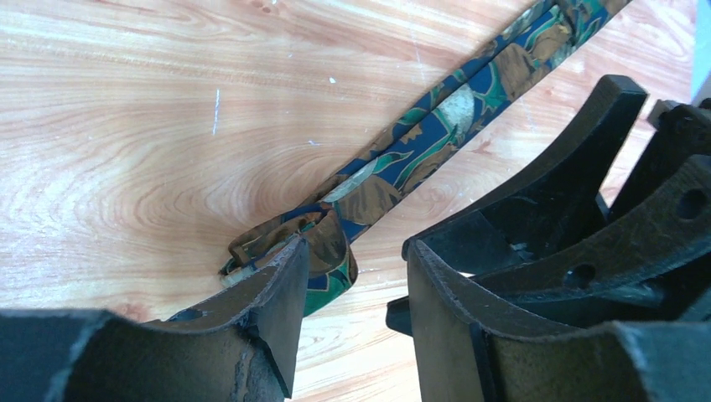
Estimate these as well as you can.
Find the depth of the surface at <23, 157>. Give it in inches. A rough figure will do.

6

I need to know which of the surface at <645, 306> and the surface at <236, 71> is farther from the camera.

surface at <236, 71>

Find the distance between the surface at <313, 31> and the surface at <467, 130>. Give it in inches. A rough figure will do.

5

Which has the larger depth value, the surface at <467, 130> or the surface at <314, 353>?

surface at <467, 130>

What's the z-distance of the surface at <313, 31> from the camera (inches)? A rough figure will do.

8

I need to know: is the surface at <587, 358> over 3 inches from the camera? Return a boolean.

False

